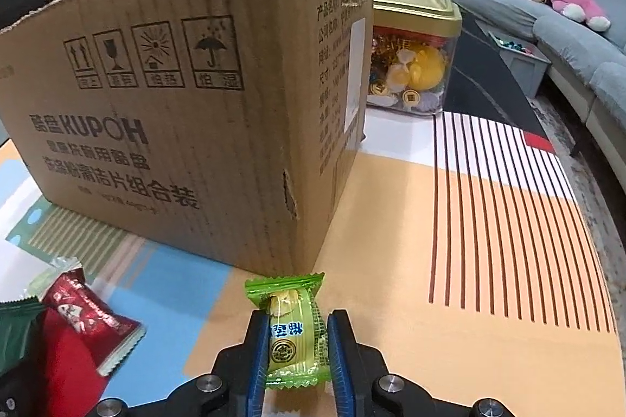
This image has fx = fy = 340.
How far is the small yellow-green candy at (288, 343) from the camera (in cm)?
12.6
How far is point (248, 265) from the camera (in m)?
0.172
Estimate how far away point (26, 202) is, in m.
0.238
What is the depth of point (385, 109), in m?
0.297
